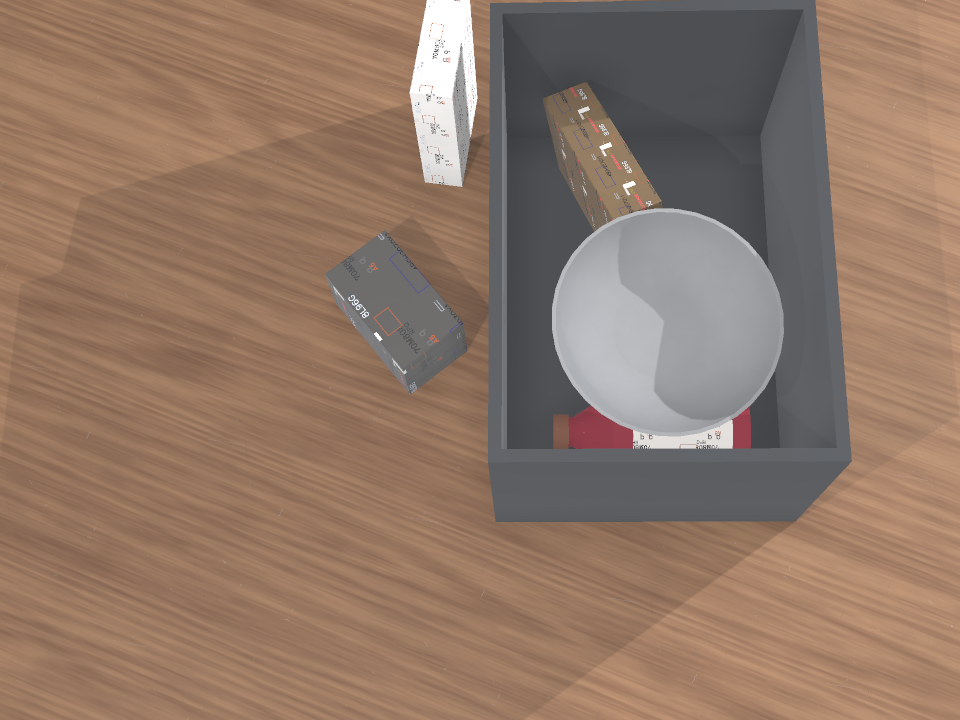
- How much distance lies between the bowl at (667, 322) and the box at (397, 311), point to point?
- 24 centimeters
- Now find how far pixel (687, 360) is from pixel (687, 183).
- 27 centimeters
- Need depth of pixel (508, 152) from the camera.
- 130 centimeters
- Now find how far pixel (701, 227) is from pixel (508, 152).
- 29 centimeters
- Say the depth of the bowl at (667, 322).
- 109 centimeters
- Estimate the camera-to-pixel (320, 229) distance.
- 129 centimeters
